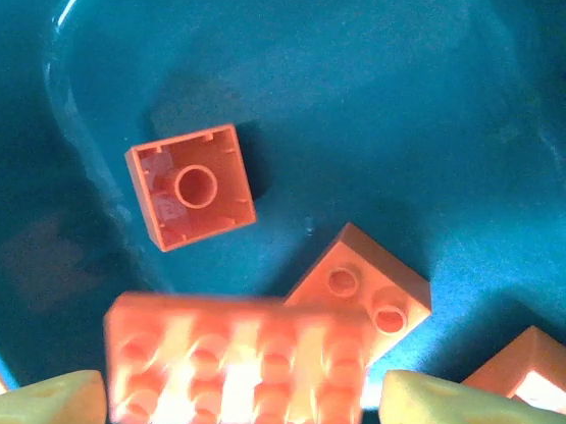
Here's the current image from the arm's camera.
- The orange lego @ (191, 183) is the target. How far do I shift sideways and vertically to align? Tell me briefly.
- Translate 1.6cm to the left and 3.3cm up.
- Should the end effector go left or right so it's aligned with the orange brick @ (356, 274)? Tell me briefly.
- The orange brick @ (356, 274)? right.
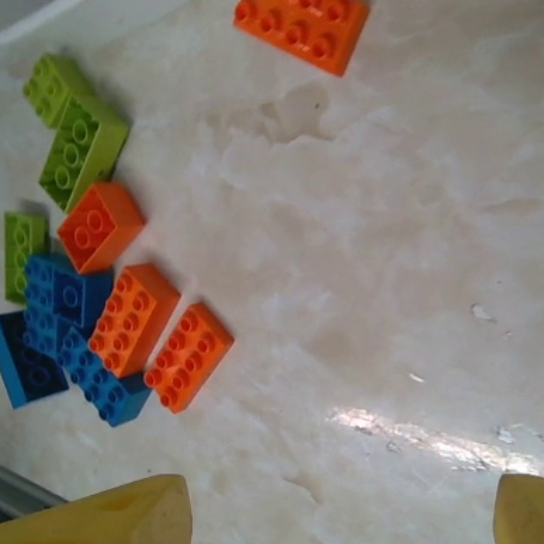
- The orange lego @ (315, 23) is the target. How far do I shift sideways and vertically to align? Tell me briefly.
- Translate 1.0cm to the left and 7.4cm up.
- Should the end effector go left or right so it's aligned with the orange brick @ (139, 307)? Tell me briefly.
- The orange brick @ (139, 307)? left.
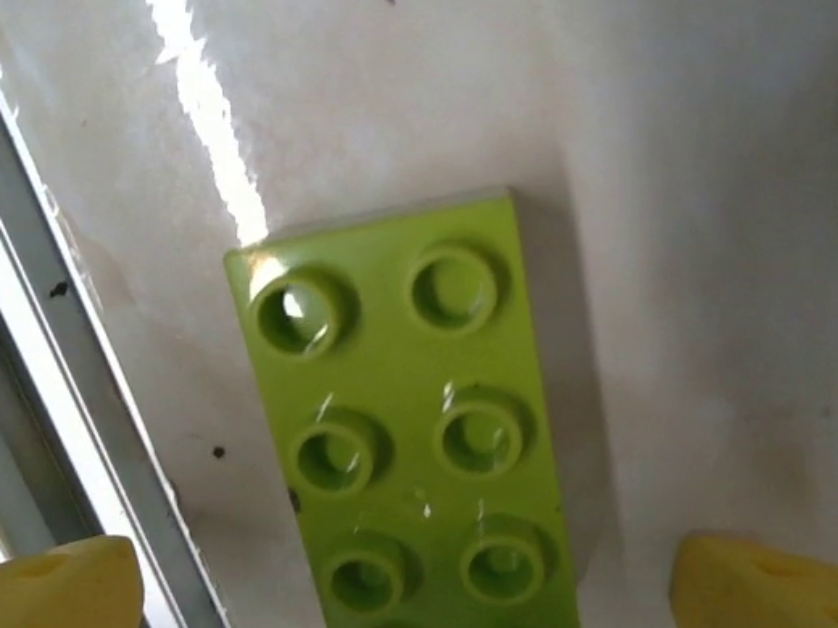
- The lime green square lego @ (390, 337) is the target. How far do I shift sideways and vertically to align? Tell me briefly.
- Translate 0.2cm to the left and 4.2cm up.
